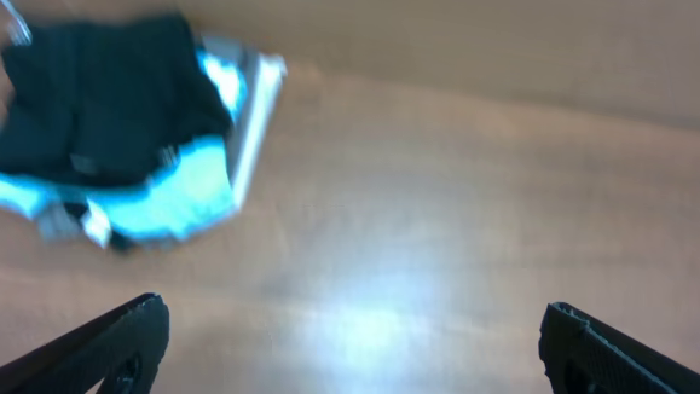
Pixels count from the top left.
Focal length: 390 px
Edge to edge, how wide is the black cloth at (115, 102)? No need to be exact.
21 cm.
